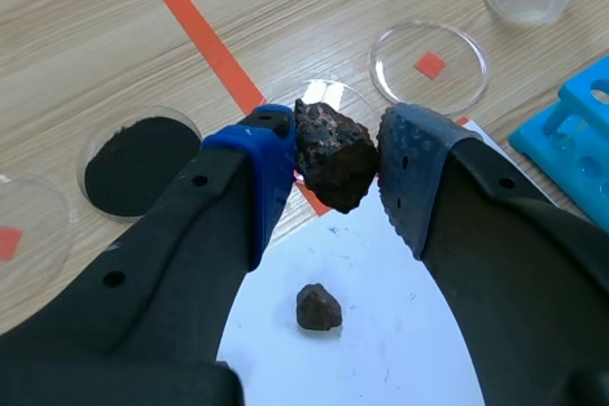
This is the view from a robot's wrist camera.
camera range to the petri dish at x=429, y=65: 40.3 centimeters
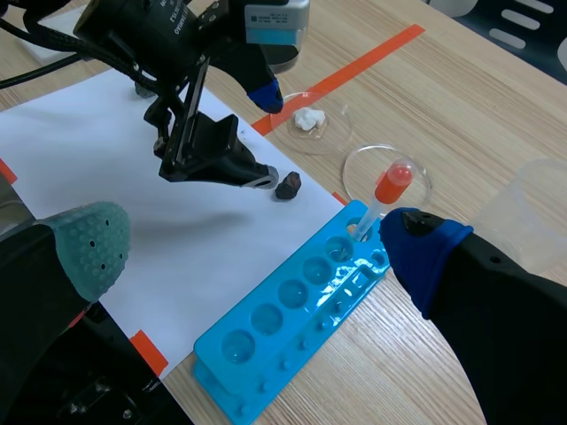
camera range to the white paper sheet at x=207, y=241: 30.1 centimeters
